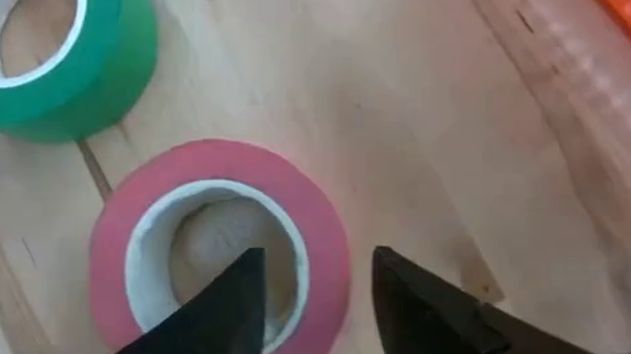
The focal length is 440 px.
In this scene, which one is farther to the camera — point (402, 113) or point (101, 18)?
point (402, 113)

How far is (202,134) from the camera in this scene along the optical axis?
12.6 centimetres

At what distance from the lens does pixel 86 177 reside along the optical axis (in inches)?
4.91

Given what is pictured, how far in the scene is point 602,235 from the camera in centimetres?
12.4

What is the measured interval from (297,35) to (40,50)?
0.08 metres

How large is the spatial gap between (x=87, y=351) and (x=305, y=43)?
10.9cm

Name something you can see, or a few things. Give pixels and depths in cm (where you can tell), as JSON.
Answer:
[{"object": "pink tape roll", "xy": [219, 260]}, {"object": "green roll", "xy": [22, 39], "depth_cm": 13.0}]

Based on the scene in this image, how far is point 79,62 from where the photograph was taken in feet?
0.34

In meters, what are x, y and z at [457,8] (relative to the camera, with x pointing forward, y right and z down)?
(0.132, 0.041, -0.049)

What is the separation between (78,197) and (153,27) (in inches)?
2.17

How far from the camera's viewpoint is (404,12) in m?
0.13

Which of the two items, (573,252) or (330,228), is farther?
(573,252)

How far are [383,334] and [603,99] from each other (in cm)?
9.3

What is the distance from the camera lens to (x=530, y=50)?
0.428ft

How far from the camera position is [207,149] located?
3.98 inches

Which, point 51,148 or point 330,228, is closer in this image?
point 330,228

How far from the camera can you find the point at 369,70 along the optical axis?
0.425ft

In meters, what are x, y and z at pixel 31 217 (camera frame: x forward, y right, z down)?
(0.123, -0.084, 0.012)
